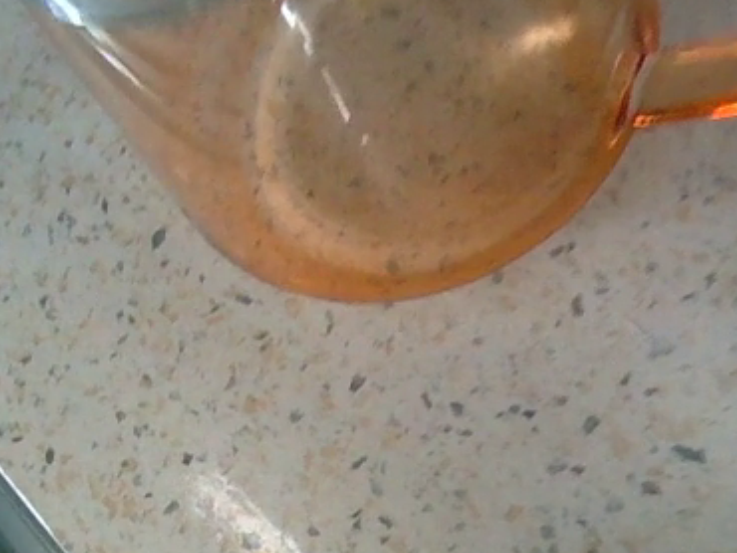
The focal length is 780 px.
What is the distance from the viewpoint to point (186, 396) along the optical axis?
0.555 ft

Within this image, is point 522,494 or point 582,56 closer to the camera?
point 522,494

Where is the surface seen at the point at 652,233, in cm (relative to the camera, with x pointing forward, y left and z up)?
(14.3, -5.3, 0.8)

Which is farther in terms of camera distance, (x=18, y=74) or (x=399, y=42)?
(x=18, y=74)

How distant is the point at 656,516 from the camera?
4.98 inches

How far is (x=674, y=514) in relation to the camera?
12.5cm

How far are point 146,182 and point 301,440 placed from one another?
0.076 m

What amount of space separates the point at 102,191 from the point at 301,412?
0.079 metres

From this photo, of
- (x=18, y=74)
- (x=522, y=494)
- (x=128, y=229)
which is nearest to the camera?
(x=522, y=494)

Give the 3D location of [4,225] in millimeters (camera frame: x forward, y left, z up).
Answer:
(205, 89, 12)

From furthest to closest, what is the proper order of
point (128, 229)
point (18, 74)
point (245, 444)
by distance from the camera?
point (18, 74) → point (128, 229) → point (245, 444)

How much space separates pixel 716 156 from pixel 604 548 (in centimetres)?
7.6

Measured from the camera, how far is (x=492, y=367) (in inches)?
5.76

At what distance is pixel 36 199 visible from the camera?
0.204 metres

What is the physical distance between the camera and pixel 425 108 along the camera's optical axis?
171mm

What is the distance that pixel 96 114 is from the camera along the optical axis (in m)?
0.206

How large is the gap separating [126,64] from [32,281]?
5.9cm

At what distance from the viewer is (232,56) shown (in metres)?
0.195

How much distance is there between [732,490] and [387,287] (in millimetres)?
75

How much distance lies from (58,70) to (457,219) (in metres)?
0.120

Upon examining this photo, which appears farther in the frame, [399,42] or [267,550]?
[399,42]

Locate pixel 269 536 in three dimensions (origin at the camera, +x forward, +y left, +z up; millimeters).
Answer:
(152, 19, -51)

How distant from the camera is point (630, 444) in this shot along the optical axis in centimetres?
13.2
